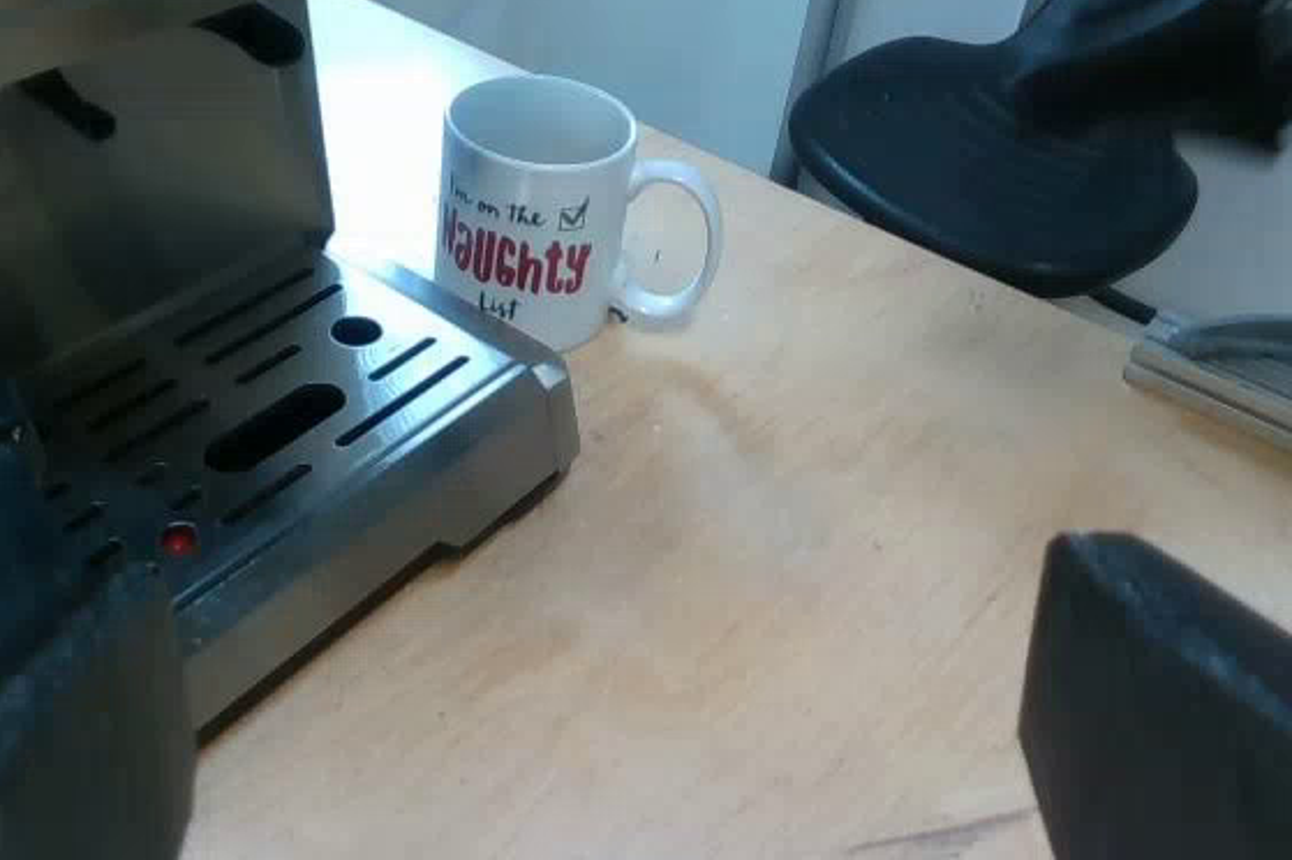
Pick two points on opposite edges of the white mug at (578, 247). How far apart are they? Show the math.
Actual span ~ 11.3 cm
Edges: (572, 348), (589, 88)
Span in the image = sqrt((589 - 572)**2 + (348 - 88)**2) = 261 px
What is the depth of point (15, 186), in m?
0.427
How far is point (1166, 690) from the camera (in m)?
0.096
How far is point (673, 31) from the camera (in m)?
1.460
